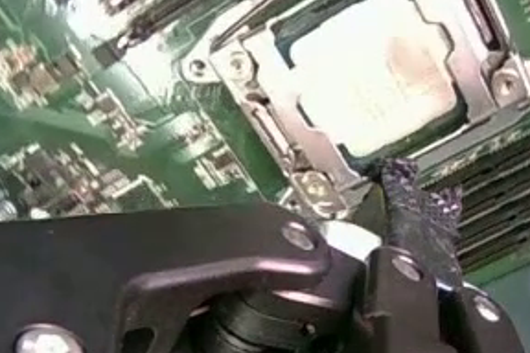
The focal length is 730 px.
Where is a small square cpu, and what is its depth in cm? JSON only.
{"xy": [376, 72], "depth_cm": 22.1}
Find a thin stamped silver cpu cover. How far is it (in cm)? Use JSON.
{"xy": [494, 15], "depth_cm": 21.4}
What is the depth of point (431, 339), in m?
0.10
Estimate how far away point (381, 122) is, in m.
0.23
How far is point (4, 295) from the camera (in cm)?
7.4
